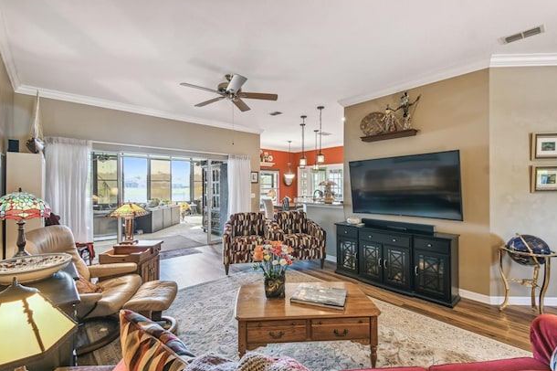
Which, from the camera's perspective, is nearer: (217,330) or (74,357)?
(74,357)

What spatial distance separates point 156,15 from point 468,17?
9.24ft

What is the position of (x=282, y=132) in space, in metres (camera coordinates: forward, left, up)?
(7.23, -0.12, 1.50)

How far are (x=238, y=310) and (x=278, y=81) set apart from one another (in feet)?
9.95

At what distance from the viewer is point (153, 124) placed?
201 inches

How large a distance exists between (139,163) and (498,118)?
952 cm

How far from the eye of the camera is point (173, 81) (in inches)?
146

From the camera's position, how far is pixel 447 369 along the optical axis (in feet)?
4.04

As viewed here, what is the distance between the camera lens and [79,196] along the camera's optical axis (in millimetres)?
4229

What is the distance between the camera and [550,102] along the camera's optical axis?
2981 mm

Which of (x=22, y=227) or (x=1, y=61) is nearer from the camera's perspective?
(x=22, y=227)

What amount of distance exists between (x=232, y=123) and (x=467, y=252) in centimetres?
514

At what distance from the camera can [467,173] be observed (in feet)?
10.7

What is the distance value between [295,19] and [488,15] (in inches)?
67.9

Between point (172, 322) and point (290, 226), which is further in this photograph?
point (290, 226)

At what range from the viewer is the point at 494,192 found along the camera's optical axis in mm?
3057

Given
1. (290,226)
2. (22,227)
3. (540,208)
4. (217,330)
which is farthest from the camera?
(290,226)

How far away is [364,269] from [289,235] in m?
1.38

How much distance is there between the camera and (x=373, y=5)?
2.17 m

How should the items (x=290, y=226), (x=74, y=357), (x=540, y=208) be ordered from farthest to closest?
1. (x=290, y=226)
2. (x=540, y=208)
3. (x=74, y=357)

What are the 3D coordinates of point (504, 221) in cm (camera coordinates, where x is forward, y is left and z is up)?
(305, -269, -43)

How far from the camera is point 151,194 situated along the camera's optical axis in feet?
31.0

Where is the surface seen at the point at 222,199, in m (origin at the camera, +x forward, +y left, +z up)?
(6.70, 1.47, -0.37)
